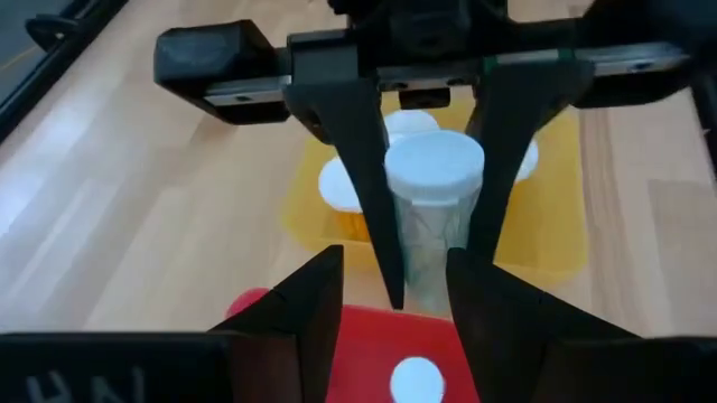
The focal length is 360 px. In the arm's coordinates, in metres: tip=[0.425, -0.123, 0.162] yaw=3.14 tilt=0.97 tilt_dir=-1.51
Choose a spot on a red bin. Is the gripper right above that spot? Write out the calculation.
Red bin: at (359, 358)
Going straight down, the gripper lands at: (396, 290)
Offset right in the picture ≈ -0.023 m
Offset up in the picture ≈ -0.002 m
Picture right, in the arm's axes = (cos(yaw), sin(yaw)) = (cos(3.14), sin(3.14)) = (-1.000, 0.002)
Picture up, in the arm's axes = (-sin(yaw), cos(yaw)) = (-0.002, -1.000)
Move = offset right · picture right + offset up · picture up = -0.023 · (-1.000, 0.002) + (-0.002) · (-0.002, -1.000) = (0.023, 0.002) m
Goal = tip + move = (0.425, -0.123) + (0.023, 0.002) = (0.448, -0.121) m
Distance to move = √(0.023² + 0.002²) = 0.023 m
Lined up (within 0.02 m)? 0.023 ≥ 0.02, so no
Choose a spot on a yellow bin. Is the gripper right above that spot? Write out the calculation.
Yellow bin: at (560, 213)
Going straight down, the gripper lands at: (396, 290)
Offset right in the picture ≈ 0.119 m
Offset up in the picture ≈ 0.096 m
Picture right, in the arm's axes = (cos(yaw), sin(yaw)) = (cos(3.14), sin(3.14)) = (-1.000, 0.002)
Picture up, in the arm's axes = (-sin(yaw), cos(yaw)) = (-0.002, -1.000)
Move = offset right · picture right + offset up · picture up = 0.119 · (-1.000, 0.002) + 0.096 · (-0.002, -1.000) = (-0.119, -0.096) m
Goal = tip + move = (0.425, -0.123) + (-0.119, -0.096) = (0.306, -0.219) m
Distance to move = √((-0.119)² + (-0.096)²) = 0.153 m
Lined up (within 0.02 m)? 0.153 ≥ 0.02, so no
